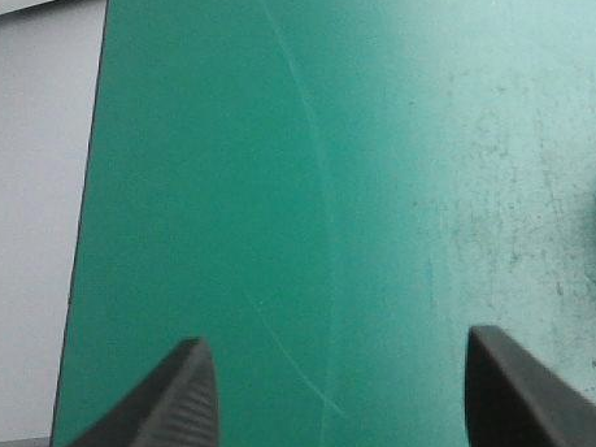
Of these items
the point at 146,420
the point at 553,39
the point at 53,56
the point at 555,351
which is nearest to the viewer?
the point at 146,420

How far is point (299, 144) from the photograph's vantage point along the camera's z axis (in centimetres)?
48.5

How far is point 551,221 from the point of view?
1.378ft

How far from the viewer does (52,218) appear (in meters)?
1.16

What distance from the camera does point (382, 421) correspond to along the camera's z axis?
1.321ft

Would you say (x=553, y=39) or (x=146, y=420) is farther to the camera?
(x=553, y=39)

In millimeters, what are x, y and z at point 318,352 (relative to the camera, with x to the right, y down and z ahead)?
(14, 86, 427)

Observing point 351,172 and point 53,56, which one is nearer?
point 351,172

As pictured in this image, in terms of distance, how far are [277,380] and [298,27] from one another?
0.921 feet

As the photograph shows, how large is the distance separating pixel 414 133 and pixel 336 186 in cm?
6.9

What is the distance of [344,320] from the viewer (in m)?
0.43

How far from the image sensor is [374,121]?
1.564ft

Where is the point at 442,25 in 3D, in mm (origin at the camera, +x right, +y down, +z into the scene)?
(112, -154, 493)

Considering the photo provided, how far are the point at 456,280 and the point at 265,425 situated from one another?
156 mm

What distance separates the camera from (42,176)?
120.4cm

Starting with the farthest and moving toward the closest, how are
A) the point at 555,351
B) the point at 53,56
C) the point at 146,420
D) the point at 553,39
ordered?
the point at 53,56 → the point at 553,39 → the point at 555,351 → the point at 146,420

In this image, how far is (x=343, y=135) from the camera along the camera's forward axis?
47.9 cm

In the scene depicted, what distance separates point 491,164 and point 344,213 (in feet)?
0.36

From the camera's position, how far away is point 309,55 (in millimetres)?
512

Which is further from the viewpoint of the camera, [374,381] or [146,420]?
[374,381]

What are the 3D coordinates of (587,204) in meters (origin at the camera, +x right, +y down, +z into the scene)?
(0.192, -0.012, 0.418)

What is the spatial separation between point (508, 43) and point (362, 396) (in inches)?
10.98

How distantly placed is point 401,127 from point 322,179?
0.07m
